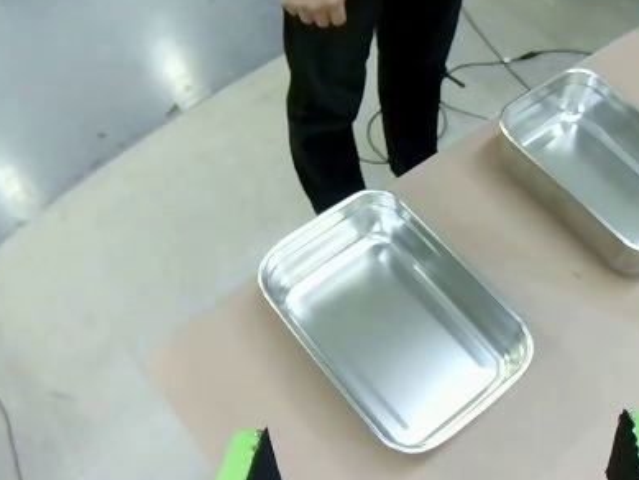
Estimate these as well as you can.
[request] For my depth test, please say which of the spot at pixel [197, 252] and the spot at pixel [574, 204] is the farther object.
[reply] the spot at pixel [197, 252]
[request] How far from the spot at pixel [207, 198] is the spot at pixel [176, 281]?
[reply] 0.26 m
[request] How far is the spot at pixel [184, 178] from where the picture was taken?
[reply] 1.71 m
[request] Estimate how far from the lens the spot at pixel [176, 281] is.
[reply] 1.54 m
